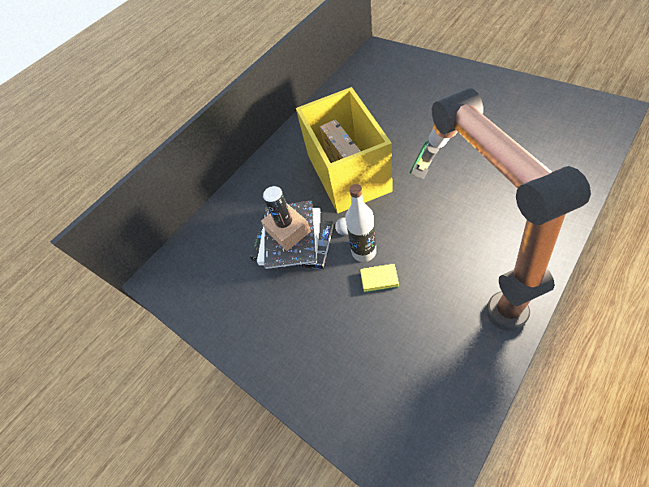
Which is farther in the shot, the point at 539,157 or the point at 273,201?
the point at 539,157

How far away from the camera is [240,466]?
170.6cm

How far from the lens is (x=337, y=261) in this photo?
1179 millimetres

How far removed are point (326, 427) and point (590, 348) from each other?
144.8 cm

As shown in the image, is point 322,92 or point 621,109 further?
point 322,92

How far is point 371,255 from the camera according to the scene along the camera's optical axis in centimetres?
114.7

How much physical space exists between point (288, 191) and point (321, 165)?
0.711 ft

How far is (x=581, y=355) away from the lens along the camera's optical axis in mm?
1729

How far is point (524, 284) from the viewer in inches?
32.53

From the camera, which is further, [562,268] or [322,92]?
[322,92]

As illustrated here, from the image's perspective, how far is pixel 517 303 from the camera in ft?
2.788

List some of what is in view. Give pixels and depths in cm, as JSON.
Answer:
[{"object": "sponge", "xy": [379, 277], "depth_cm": 109.8}, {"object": "bottle", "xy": [360, 226], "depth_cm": 100.7}, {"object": "can", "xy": [277, 206], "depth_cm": 103.4}, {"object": "box", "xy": [289, 232], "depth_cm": 111.2}]

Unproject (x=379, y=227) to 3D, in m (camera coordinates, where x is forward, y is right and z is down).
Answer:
(1.221, 0.175, -0.051)

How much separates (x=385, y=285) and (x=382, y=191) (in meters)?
0.346

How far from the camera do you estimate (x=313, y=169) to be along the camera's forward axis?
1400 millimetres

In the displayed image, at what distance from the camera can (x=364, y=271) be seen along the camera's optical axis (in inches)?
43.95

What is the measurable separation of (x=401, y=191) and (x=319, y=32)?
74.0cm

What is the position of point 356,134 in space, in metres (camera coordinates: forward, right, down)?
(1.389, 0.117, -0.397)
